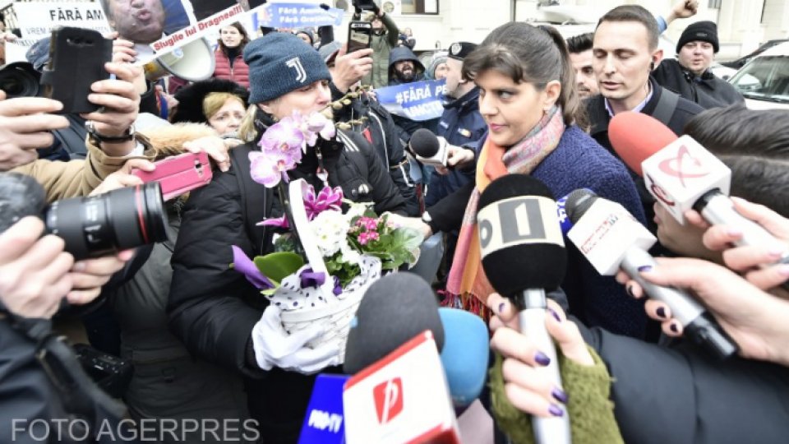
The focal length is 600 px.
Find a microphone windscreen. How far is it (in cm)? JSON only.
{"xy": [520, 235], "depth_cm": 72.2}
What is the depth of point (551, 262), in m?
0.71
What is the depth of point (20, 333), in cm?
70.9
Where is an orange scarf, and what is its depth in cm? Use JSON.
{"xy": [487, 174], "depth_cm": 133.5}
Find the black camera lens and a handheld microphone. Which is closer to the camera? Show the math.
Black camera lens: at (109, 221), depth ≈ 82.5 cm
Handheld microphone: at (630, 255), depth ≈ 73.1 cm
Compare the depths: 73.1 < 82.5
Closer to the camera: handheld microphone
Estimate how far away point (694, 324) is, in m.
0.69
